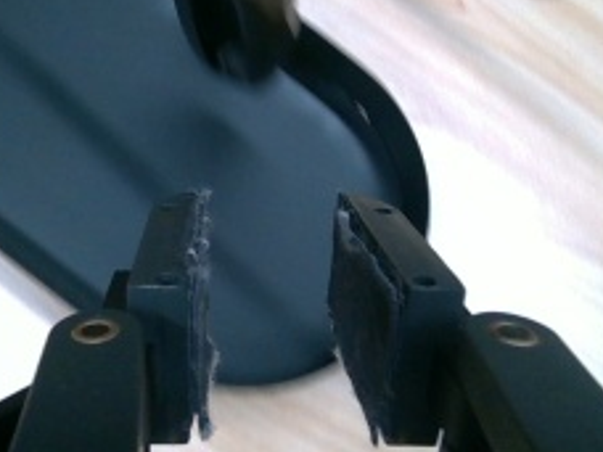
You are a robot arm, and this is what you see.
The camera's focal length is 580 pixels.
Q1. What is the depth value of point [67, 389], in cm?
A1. 5.9

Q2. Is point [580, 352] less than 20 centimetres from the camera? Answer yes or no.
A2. No.

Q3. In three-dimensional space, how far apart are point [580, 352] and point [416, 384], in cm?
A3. 23.2

